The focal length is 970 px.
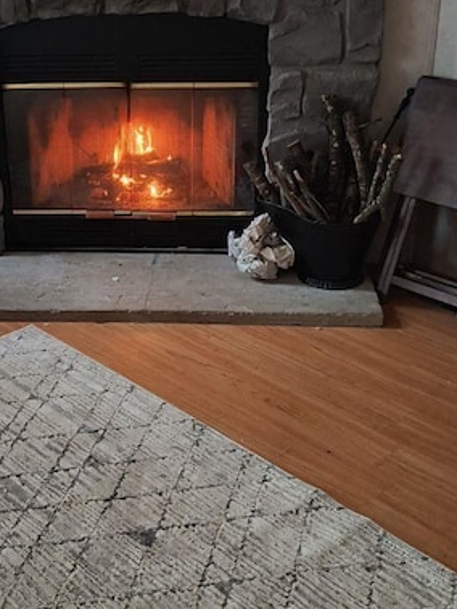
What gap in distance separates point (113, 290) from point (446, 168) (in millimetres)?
1179

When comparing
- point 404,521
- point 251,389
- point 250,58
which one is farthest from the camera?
point 250,58

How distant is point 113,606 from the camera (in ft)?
6.66

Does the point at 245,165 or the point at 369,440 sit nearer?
the point at 369,440

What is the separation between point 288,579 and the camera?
213 cm

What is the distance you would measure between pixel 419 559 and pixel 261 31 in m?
1.94

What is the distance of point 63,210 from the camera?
12.1 feet

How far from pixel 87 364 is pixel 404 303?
45.0 inches

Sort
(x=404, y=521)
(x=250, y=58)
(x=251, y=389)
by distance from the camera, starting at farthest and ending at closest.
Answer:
1. (x=250, y=58)
2. (x=251, y=389)
3. (x=404, y=521)

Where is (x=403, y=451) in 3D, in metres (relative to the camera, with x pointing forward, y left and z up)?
(2.61, -0.44, -0.38)

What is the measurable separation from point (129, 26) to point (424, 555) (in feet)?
6.79

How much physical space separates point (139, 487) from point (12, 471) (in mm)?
333

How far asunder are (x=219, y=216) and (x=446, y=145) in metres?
0.87

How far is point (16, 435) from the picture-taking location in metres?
2.60

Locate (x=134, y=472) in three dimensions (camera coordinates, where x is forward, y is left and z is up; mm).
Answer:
(2465, 240, -424)

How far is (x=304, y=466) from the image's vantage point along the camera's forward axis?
8.31ft

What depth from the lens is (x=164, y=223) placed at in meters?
3.68

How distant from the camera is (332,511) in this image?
2345mm

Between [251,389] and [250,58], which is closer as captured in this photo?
[251,389]

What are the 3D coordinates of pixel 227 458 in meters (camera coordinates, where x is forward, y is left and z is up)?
(2.53, 0.01, -0.39)

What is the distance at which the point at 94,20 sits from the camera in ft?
11.1

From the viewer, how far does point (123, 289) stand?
3.39 metres
